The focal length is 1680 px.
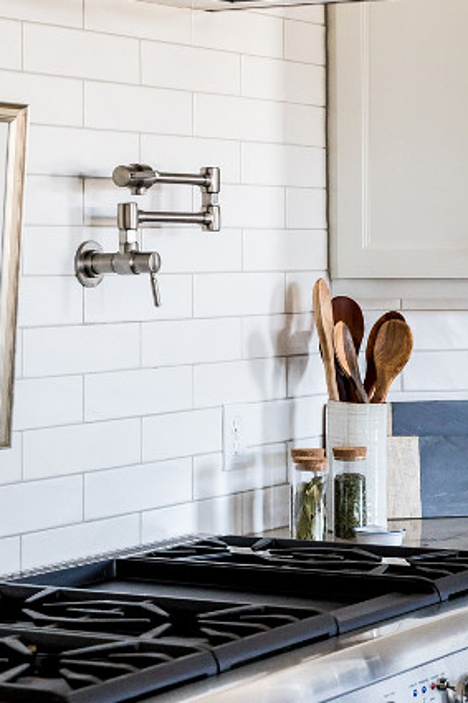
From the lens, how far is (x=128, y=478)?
2717 mm

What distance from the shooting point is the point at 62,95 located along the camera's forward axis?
2.54 meters

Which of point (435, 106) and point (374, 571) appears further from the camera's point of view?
point (435, 106)

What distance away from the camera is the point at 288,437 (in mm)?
3141

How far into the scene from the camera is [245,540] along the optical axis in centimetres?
271

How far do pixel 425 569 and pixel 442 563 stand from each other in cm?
7

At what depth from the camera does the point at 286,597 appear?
2.37 meters

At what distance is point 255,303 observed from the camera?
302 centimetres

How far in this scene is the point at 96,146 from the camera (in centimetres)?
261

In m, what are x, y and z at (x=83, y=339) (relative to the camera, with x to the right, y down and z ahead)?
(-0.23, -0.02, 2.61)

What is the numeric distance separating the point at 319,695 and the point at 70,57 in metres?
1.09

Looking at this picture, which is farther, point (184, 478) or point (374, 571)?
point (184, 478)

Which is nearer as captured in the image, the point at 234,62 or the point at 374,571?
the point at 374,571

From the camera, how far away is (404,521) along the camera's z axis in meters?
3.14

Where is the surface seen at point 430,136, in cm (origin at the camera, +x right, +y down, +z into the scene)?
(36, -39, 305)

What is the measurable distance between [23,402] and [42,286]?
172mm

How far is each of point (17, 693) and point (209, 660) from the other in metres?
0.23

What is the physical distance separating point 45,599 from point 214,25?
3.57ft

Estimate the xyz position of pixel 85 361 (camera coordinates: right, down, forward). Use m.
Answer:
(-0.23, 0.01, 2.61)

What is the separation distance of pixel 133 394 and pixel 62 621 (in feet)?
2.15

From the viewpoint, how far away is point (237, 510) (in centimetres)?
299
